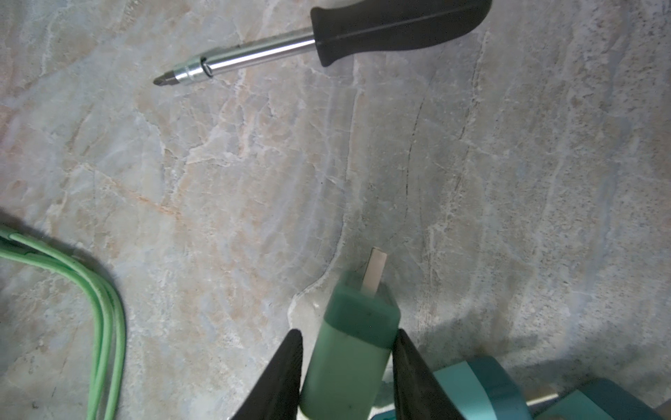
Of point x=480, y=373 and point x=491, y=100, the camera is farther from point x=491, y=100.
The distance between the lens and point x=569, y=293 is one hundred fourteen millimetres.
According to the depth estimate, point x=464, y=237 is one hundred twenty millimetres from the camera.
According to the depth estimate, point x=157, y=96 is one hundred forty-one millimetres from the camera.
